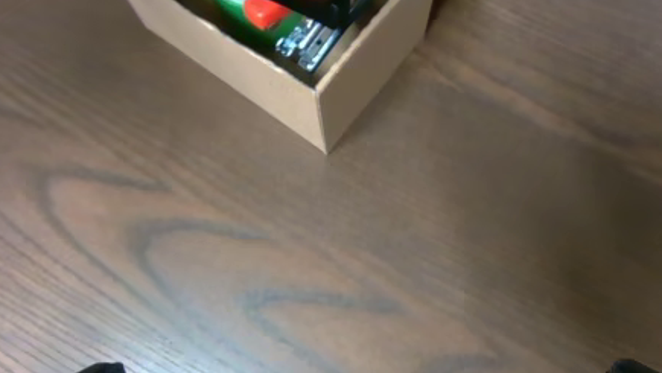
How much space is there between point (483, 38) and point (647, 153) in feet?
0.529

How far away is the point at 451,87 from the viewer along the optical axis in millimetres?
403

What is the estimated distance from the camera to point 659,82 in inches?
15.57

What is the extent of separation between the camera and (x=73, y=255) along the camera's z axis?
37.5 cm

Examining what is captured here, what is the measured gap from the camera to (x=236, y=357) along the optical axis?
347mm

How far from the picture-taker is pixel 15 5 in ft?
1.455

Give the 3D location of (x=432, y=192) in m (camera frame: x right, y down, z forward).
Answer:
(0.079, 0.005, 0.376)

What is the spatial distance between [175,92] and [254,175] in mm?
98

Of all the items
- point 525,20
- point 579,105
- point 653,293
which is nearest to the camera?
point 653,293

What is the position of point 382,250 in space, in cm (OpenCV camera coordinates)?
(3.9, 4.8, 36.5)

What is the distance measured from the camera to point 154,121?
0.405 metres

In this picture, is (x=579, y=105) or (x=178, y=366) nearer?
(x=178, y=366)

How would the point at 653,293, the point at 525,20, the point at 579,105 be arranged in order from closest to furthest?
the point at 653,293 → the point at 579,105 → the point at 525,20

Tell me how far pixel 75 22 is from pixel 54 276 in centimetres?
21.4

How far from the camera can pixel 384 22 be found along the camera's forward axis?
1.030 feet

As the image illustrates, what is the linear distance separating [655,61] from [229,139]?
358 millimetres

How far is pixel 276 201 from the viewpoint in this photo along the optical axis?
1.247ft

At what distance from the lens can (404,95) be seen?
0.402 metres

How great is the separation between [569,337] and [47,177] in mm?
411

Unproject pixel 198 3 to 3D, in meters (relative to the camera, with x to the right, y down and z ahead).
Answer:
(-0.111, -0.154, 0.436)

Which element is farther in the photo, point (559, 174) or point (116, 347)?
point (559, 174)

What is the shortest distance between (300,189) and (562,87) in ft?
0.752

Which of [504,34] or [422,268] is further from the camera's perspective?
[504,34]
